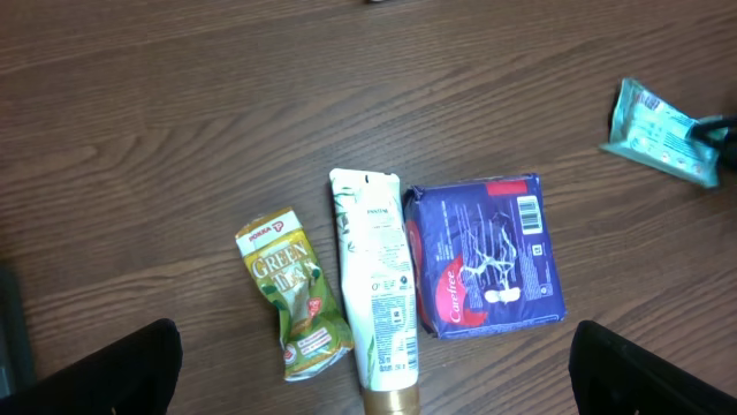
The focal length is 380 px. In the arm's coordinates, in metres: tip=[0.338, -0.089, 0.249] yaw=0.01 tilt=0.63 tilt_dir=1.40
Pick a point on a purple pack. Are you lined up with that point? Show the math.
Purple pack: at (489, 293)
Going straight down, the gripper lands at: (333, 292)
Error right in the picture ≈ 0.126 m
Error up in the picture ≈ 0.000 m
Picture right, in the arm's axes = (cos(yaw), sin(yaw)) = (cos(0.01), sin(0.01)) = (1.000, 0.010)
Picture up, in the arm's axes = (-sin(yaw), cos(yaw)) = (-0.010, 1.000)
Move = error right × picture right + error up × picture up = 0.126 × (1.000, 0.010) + 0.000 × (-0.010, 1.000) = (0.126, 0.001) m
Goal = tip + move = (0.338, -0.089) + (0.126, 0.001) = (0.464, -0.088) m
Distance to move = √(0.126² + 0.001²) = 0.126 m
Lined up (within 0.02 m)? 0.126 ≥ 0.02, so no
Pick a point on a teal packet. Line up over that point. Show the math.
Teal packet: at (651, 138)
Going straight down, the gripper lands at: (333, 292)
Error right in the picture ≈ 0.331 m
Error up in the picture ≈ 0.156 m
Picture right, in the arm's axes = (cos(yaw), sin(yaw)) = (cos(0.01), sin(0.01)) = (1.000, 0.010)
Picture up, in the arm's axes = (-sin(yaw), cos(yaw)) = (-0.010, 1.000)
Move = error right × picture right + error up × picture up = 0.331 × (1.000, 0.010) + 0.156 × (-0.010, 1.000) = (0.329, 0.159) m
Goal = tip + move = (0.338, -0.089) + (0.329, 0.159) = (0.667, 0.070) m
Distance to move = √(0.329² + 0.159²) = 0.365 m
Lined up before moving (within 0.02 m)? 0.365 ≥ 0.02, so no
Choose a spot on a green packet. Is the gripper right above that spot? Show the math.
Green packet: at (278, 254)
Going straight down, the gripper lands at: (333, 292)
Error right in the picture ≈ -0.046 m
Error up in the picture ≈ 0.030 m
Picture right, in the arm's axes = (cos(yaw), sin(yaw)) = (cos(0.01), sin(0.01)) = (1.000, 0.010)
Picture up, in the arm's axes = (-sin(yaw), cos(yaw)) = (-0.010, 1.000)
Move = error right × picture right + error up × picture up = -0.046 × (1.000, 0.010) + 0.030 × (-0.010, 1.000) = (-0.046, 0.030) m
Goal = tip + move = (0.338, -0.089) + (-0.046, 0.030) = (0.292, -0.059) m
Distance to move = √((-0.046)² + 0.030²) = 0.055 m
Lined up (within 0.02 m)? 0.055 ≥ 0.02, so no
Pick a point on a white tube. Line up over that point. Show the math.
White tube: at (377, 283)
Going straight down, the gripper lands at: (333, 292)
Error right in the picture ≈ 0.036 m
Error up in the picture ≈ 0.008 m
Picture right, in the arm's axes = (cos(yaw), sin(yaw)) = (cos(0.01), sin(0.01)) = (1.000, 0.010)
Picture up, in the arm's axes = (-sin(yaw), cos(yaw)) = (-0.010, 1.000)
Move = error right × picture right + error up × picture up = 0.036 × (1.000, 0.010) + 0.008 × (-0.010, 1.000) = (0.036, 0.008) m
Goal = tip + move = (0.338, -0.089) + (0.036, 0.008) = (0.374, -0.081) m
Distance to move = √(0.036² + 0.008²) = 0.037 m
Lined up before moving (within 0.02 m)? 0.037 ≥ 0.02, so no
